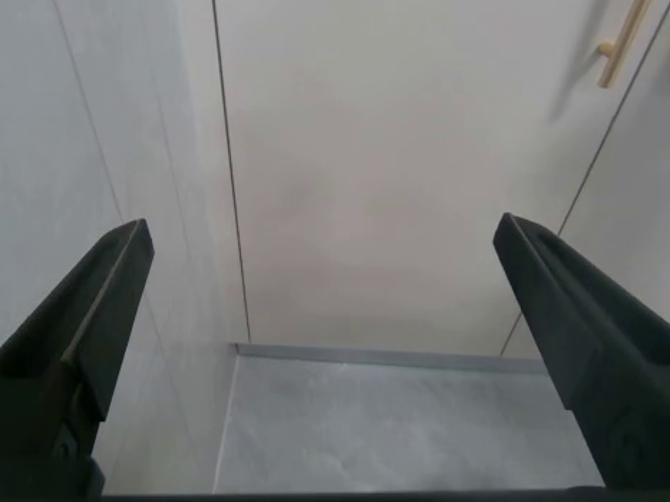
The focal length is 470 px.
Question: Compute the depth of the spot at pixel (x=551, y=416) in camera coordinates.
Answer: roughly 744 millimeters

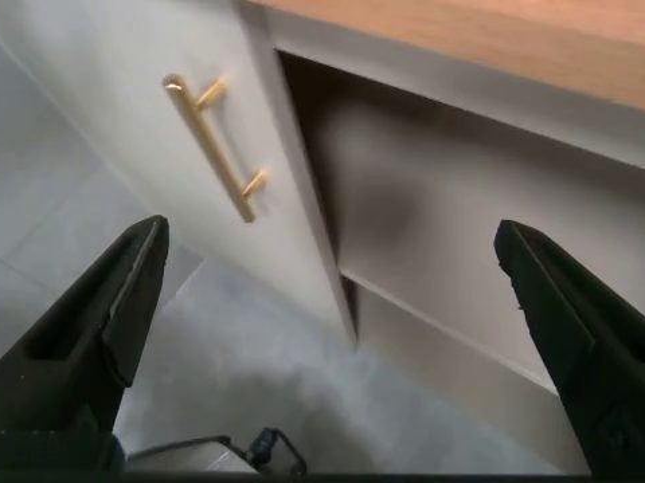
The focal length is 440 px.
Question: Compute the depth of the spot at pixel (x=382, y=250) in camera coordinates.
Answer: roughly 489 millimeters

